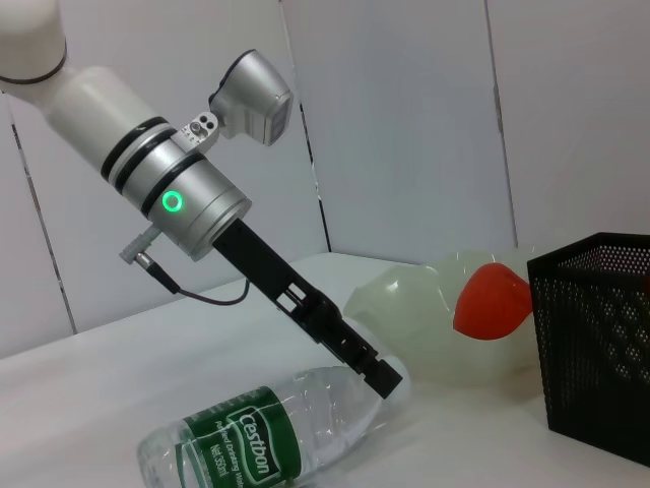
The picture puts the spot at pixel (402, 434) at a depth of 16.5 inches.
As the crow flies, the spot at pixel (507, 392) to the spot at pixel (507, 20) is 14.4 inches.
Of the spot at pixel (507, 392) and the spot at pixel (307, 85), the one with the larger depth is the spot at pixel (307, 85).
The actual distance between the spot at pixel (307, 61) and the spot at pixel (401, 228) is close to 11.7 inches.
